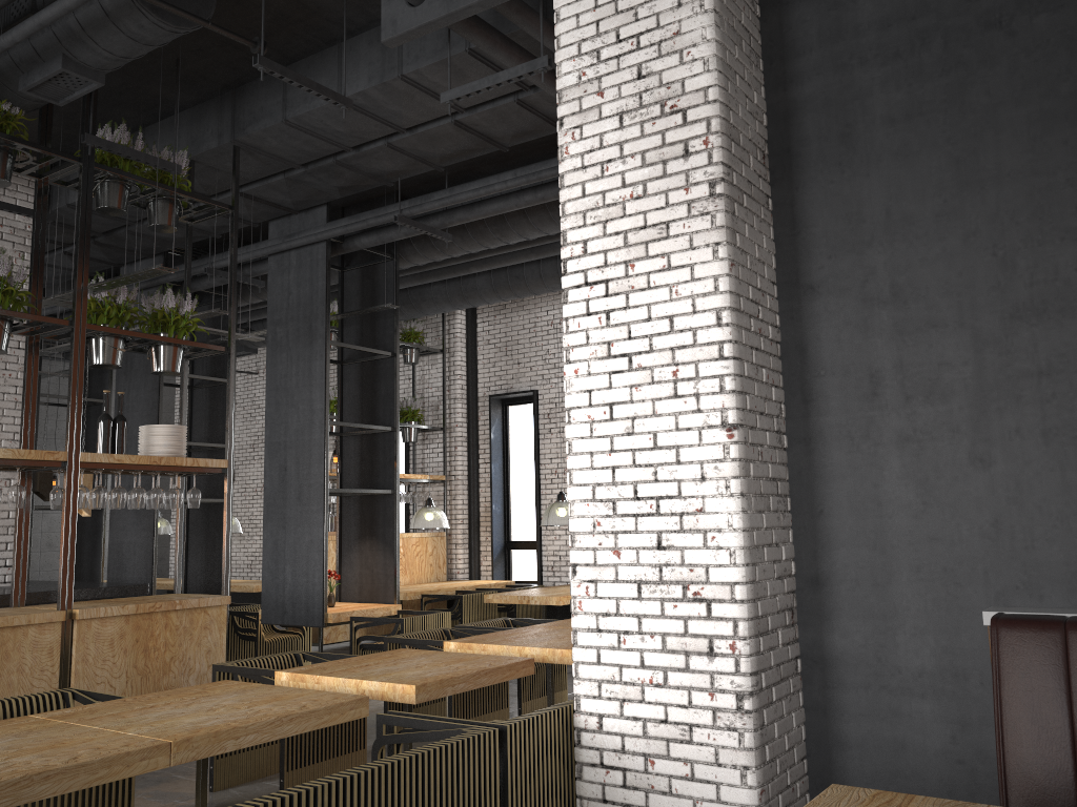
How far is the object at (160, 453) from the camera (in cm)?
687.1
